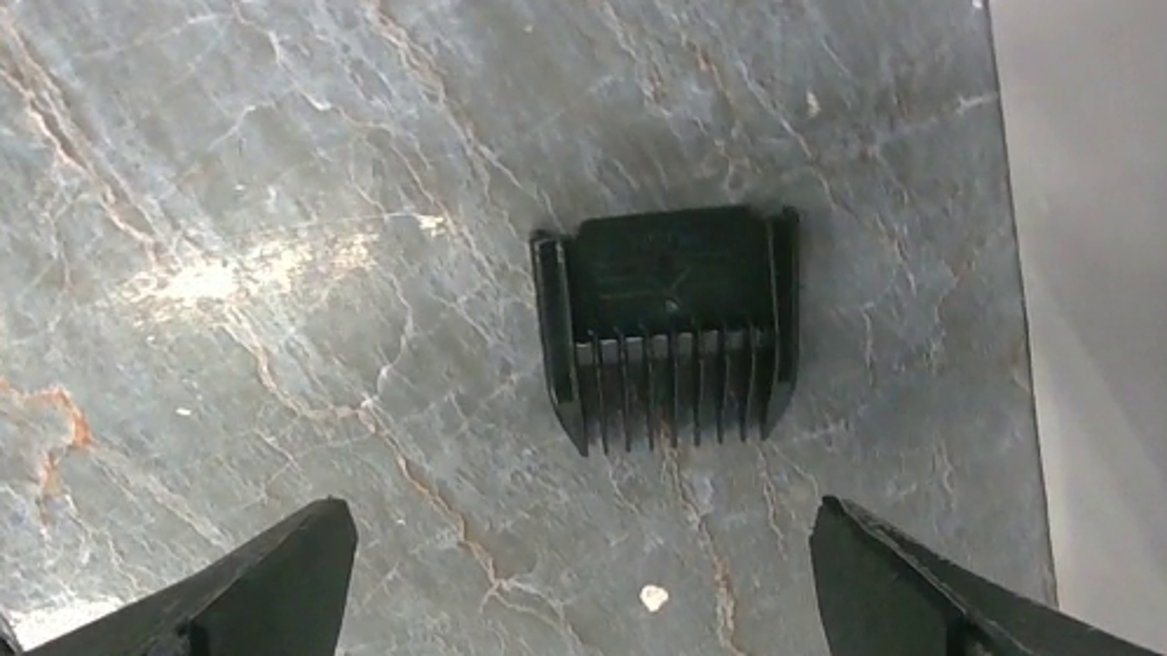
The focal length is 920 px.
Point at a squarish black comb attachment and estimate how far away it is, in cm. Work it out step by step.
Location: (669, 308)
Edges: (542, 341), (796, 316)
Apparent span = √((796 - 542)² + (341 - 316)²) = 255 px
Real span ≈ 5.0 cm
Distance from the camera = focal length × real span / apparent span = 920 × 5.0 / 255 = 18.0 cm
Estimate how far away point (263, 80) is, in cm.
16.2
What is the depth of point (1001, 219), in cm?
17.6
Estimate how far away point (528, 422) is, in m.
0.192
